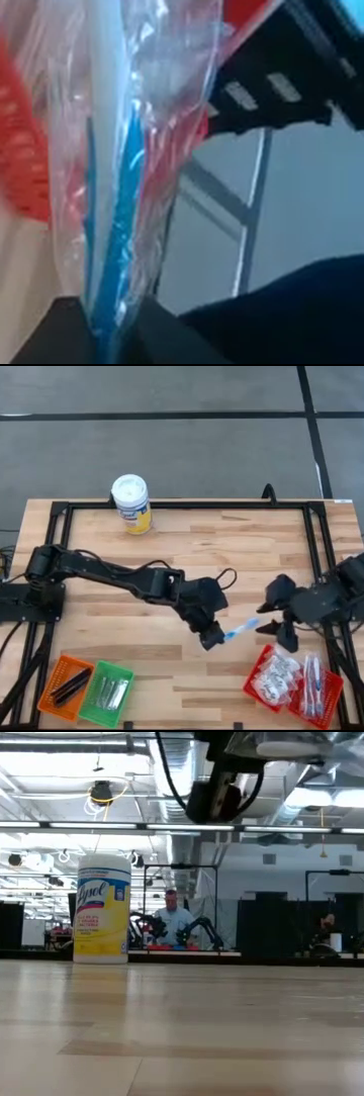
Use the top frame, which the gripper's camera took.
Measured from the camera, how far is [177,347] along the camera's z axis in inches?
3.35

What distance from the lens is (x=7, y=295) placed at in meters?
0.30

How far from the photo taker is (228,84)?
2.053ft

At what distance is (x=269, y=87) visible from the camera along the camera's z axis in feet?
2.04

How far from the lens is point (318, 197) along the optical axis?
262.6cm

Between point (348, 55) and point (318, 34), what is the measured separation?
57 millimetres

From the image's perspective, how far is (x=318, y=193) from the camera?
2630 millimetres

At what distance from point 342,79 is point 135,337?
1.851 feet

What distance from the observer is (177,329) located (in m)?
0.09

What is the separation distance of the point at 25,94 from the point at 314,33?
372mm

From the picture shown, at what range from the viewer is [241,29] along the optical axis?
0.40 meters

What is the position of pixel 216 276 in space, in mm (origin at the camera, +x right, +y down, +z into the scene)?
(98, 291, 2029)

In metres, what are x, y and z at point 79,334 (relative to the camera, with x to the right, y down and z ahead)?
(-0.014, 0.021, 0.086)

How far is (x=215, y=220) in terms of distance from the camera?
205.8cm

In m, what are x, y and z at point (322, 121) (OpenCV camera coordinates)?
(0.130, -0.057, 0.659)

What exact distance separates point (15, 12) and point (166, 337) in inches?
7.65
